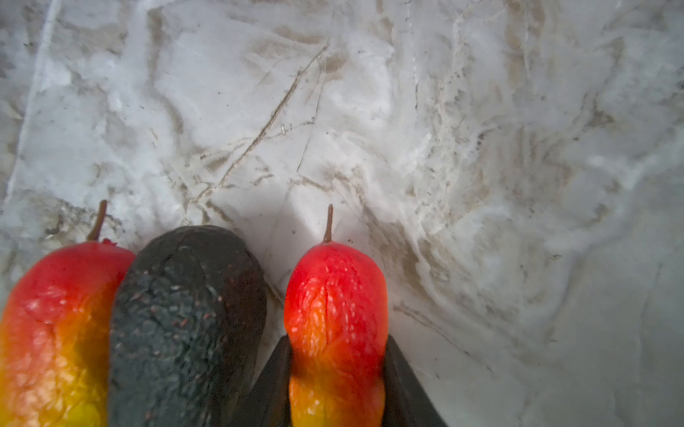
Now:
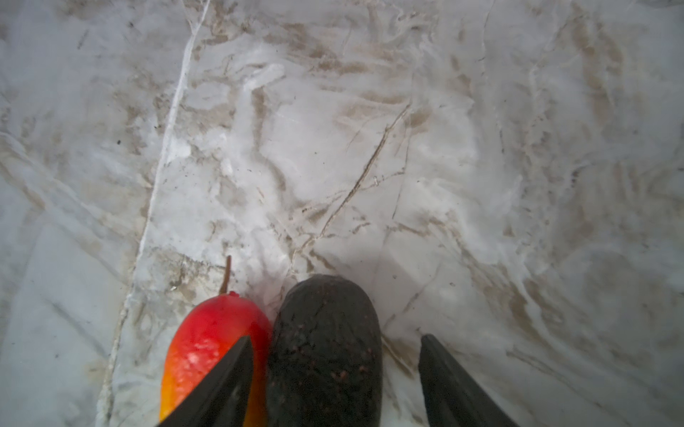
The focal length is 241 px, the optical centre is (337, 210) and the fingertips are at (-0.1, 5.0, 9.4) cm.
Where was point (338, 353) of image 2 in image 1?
[183, 301]
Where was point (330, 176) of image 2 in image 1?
[234, 121]
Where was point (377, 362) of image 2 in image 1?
[239, 312]
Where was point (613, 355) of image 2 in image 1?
[487, 310]
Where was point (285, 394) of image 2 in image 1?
[124, 341]
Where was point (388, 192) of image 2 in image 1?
[295, 142]
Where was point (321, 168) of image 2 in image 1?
[225, 110]
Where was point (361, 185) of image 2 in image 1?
[267, 133]
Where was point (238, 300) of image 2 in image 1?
[111, 248]
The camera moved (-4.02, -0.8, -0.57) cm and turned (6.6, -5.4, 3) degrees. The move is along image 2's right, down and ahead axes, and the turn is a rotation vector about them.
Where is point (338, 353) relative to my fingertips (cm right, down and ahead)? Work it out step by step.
Match in image 1: (183, 301)
Lens distortion: small
With the camera's turn undone = (183, 301) rotated by (-6.6, 5.4, -3) degrees = (212, 336)
Shift in x = 212 - 338 = -126 px
Pixels from centre = 212 - 337 = -125 px
Depth = (focal length * move right - pixels from centre * move ahead) / shift = (241 * (-4.02) - (-125) * (-0.57)) / (-126) = (-968.82 - 71.25) / (-126) = -1040.07 / (-126) = 8.3 cm
Right of the camera ~ 0.1 cm
Down from the camera ~ 4.6 cm
From the fingertips = (right, down, depth) - fingertips = (0.1, 4.6, 8.3) - (-0.1, 5.0, 9.4) = (0.2, -0.4, -1.1) cm
Is that point where the fingertips would close? yes
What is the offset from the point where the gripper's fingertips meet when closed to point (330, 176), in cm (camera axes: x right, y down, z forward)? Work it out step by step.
Match in image 1: (234, 121)
Lens distortion: small
With the camera's turn undone = (234, 121) rotated by (-6.6, 5.4, -3) degrees = (259, 158)
Shift in x = 259 - 330 = -71 px
Pixels from centre = 259 - 337 = -78 px
Depth = (focal length * move right - pixels from centre * move ahead) / shift = (241 * (-4.02) - (-78) * (-0.57)) / (-71) = (-968.82 - 44.46) / (-71) = -1013.28 / (-71) = 14.3 cm
Right of the camera = (x - centre x) * depth / focal length = (330 - 337) * 14.3 / 241 = -0.4 cm
Down from the camera = (y - centre y) * depth / focal length = (176 - 210) * 14.3 / 241 = -2.0 cm
From the fingertips = (right, down, depth) - fingertips = (-0.4, -2.0, 14.3) - (-0.1, 5.0, 9.4) = (-0.3, -7.0, 4.9) cm
Is that point where the fingertips would close? no
